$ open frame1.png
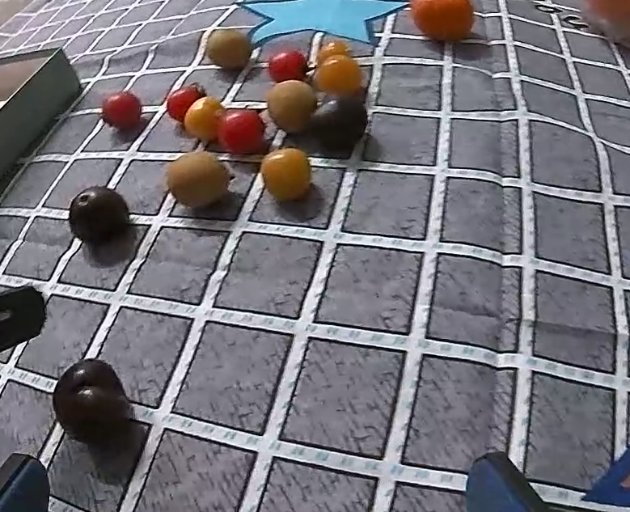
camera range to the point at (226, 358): 16.7 cm.
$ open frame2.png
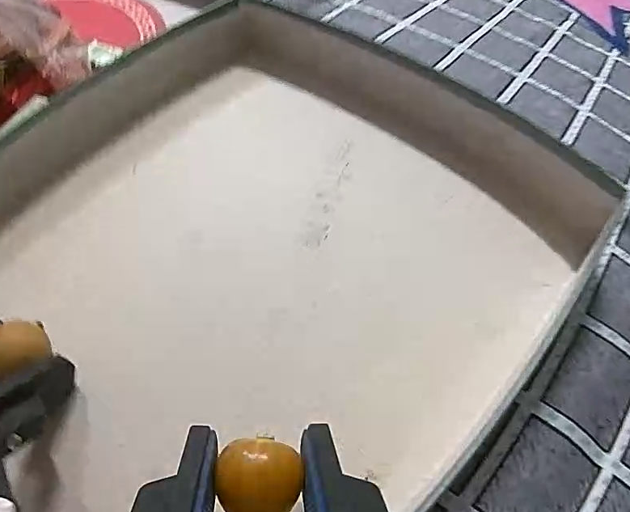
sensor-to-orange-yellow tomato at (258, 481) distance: 9.9 cm.
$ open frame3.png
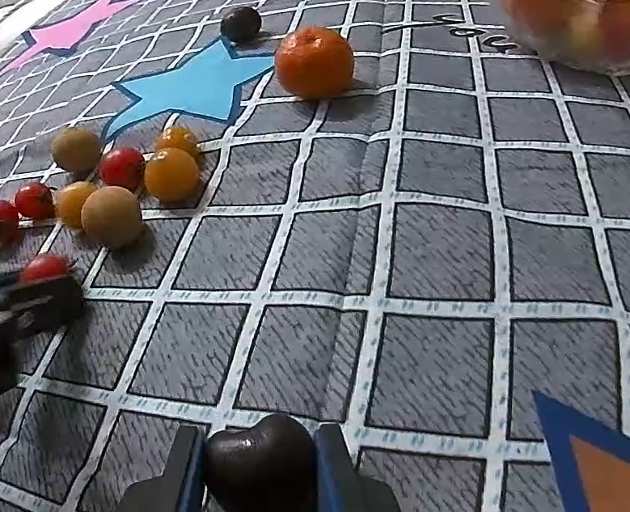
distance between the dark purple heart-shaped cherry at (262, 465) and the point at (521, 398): 7.2 cm.
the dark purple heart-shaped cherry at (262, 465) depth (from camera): 10.1 cm.
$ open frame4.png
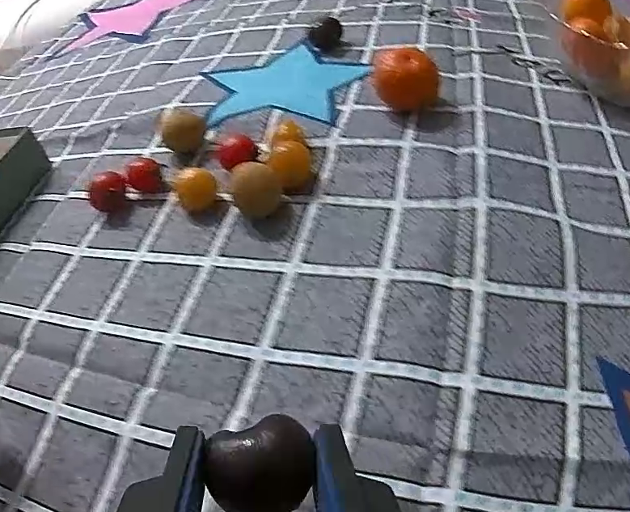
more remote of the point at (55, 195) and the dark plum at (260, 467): The point at (55, 195).
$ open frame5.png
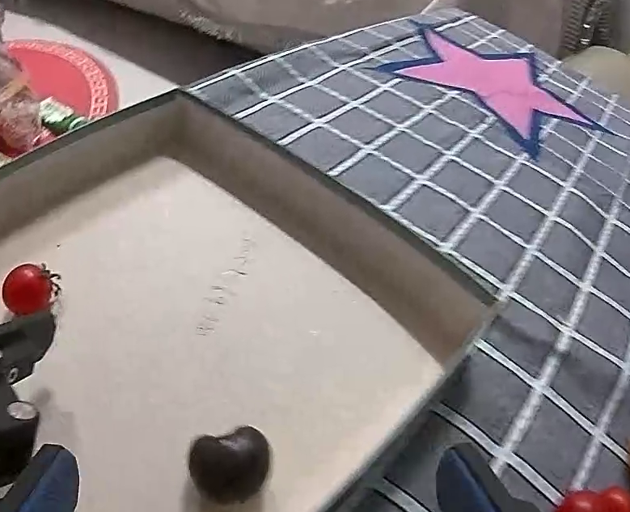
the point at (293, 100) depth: 33.5 cm.
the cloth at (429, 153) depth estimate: 31.7 cm.
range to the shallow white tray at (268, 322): 20.4 cm.
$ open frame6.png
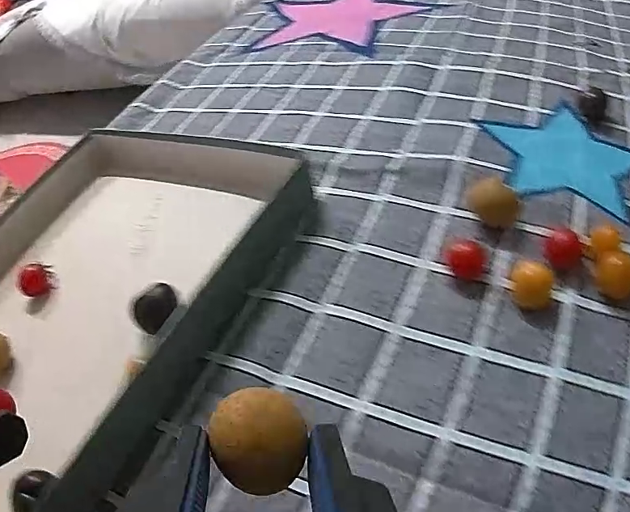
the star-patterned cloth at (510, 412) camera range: 19.0 cm.
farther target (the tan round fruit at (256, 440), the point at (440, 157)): The point at (440, 157).
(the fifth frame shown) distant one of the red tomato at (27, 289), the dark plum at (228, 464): The red tomato.
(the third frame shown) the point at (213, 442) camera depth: 10.5 cm.
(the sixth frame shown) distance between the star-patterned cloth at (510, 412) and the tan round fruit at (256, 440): 12.9 cm.
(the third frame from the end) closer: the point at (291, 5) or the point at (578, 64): The point at (578, 64).
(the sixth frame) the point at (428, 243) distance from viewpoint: 26.1 cm.
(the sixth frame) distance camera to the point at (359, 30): 47.2 cm.
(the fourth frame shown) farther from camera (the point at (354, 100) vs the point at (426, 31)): The point at (426, 31).
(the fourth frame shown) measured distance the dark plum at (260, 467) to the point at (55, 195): 24.9 cm.
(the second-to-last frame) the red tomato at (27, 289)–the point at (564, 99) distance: 48.1 cm.
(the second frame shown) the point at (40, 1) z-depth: 52.2 cm.
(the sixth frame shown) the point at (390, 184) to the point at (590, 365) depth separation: 10.2 cm.
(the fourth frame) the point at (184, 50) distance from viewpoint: 39.2 cm.
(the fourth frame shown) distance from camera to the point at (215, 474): 10.1 cm.
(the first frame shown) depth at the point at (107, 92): 29.2 cm.
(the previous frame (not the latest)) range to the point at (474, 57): 45.9 cm.
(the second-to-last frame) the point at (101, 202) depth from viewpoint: 23.8 cm.
